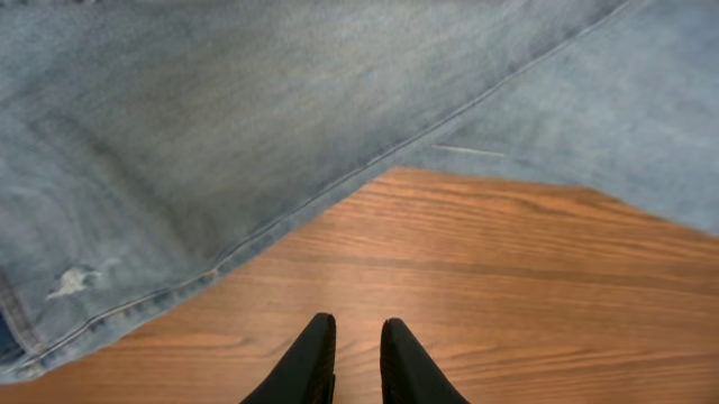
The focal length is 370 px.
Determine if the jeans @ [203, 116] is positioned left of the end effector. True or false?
true
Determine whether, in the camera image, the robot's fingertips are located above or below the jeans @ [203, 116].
The robot's fingertips appear below the jeans @ [203, 116] in the camera image.
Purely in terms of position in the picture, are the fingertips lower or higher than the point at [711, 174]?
The fingertips are lower in the picture.
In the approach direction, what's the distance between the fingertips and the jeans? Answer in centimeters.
19.6 centimeters more.
